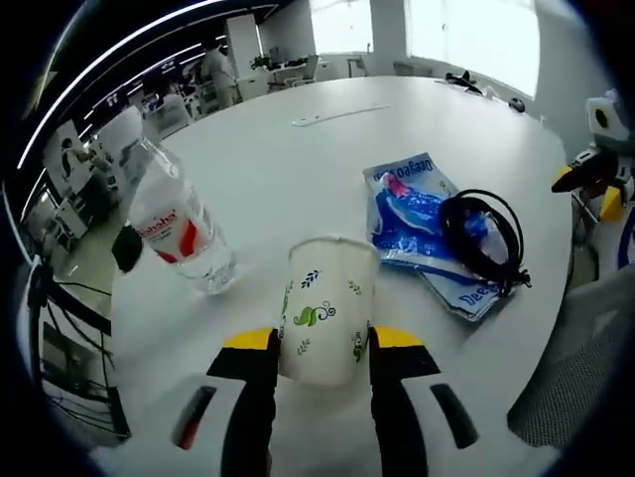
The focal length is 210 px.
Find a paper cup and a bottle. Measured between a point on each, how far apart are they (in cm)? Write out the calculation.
Paper cup: pixel (327, 305), depth ≈ 9.8 cm
Bottle: pixel (169, 216), depth ≈ 10.6 cm
Offset in the image plane ≈ 11.0 cm
Depth offset = 10.6 - 9.8 = 0.8 cm
Straight-line distance = √(offset in the image plane² + depth offset²) = √(11.0² + 0.8²) = 11.0 cm
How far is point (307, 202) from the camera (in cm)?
25.5
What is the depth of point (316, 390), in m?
0.12
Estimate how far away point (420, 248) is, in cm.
17.4
